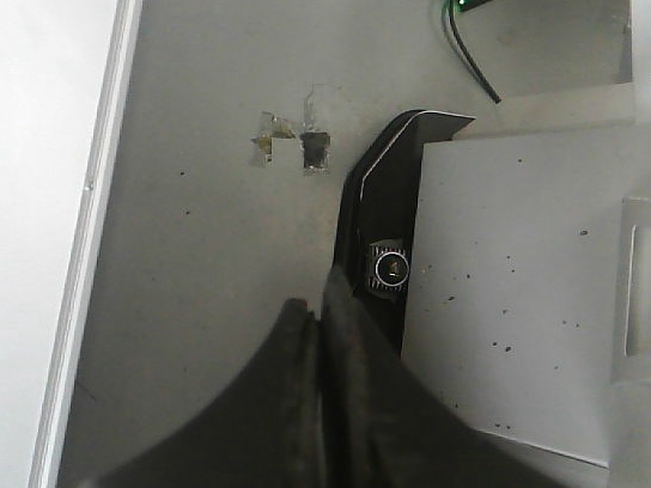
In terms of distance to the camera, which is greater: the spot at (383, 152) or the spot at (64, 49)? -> the spot at (383, 152)
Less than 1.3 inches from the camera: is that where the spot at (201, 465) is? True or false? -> false
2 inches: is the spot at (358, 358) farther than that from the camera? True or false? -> true
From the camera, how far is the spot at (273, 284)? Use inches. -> 39.7 inches
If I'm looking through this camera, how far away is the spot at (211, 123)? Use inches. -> 39.4 inches
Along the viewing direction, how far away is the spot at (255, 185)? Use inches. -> 39.7 inches
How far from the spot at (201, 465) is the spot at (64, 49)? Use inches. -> 12.0 inches
